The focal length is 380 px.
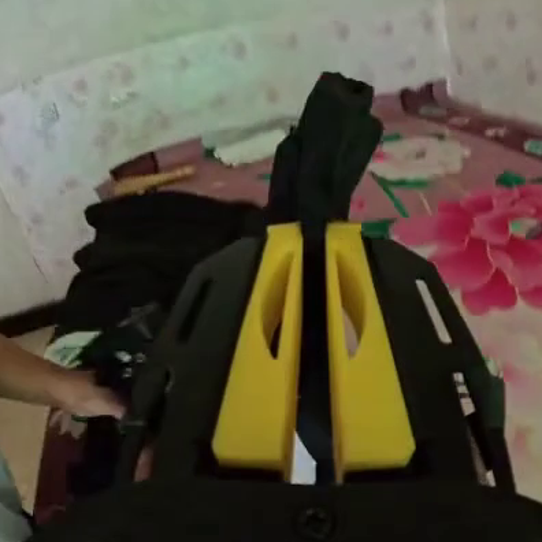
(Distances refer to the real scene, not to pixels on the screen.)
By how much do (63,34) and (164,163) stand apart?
863 mm

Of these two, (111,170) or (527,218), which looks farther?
(111,170)

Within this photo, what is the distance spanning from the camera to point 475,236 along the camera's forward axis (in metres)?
0.915

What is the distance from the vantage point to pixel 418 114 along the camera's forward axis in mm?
1879

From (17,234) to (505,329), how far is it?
2.401m

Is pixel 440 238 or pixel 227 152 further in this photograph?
pixel 227 152

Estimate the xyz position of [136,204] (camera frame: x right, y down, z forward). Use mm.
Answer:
(-506, -238, 1377)

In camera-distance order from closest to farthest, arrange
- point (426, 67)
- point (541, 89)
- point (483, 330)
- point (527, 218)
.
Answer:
1. point (483, 330)
2. point (527, 218)
3. point (541, 89)
4. point (426, 67)

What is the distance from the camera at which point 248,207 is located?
3.909 feet

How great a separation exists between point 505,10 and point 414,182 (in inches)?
44.02

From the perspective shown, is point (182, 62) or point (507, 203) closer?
point (507, 203)

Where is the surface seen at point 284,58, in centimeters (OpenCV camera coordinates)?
(4.9, -108.5, 177.8)

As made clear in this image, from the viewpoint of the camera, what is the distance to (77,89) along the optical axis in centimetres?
170.0

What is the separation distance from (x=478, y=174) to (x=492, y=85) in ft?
2.842

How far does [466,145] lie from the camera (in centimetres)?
142.6

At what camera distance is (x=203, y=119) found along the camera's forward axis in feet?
6.178

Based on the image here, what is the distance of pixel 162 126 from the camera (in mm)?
1869

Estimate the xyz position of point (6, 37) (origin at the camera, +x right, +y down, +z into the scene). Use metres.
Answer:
(-1.401, -1.129, 1.487)

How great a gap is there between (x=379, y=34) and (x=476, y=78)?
1.936 ft

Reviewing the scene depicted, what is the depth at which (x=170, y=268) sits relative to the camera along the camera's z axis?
97.6cm

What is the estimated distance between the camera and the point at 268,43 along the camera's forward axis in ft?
5.680

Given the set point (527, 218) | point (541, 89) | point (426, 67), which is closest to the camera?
point (527, 218)

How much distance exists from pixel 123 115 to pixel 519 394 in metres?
1.996
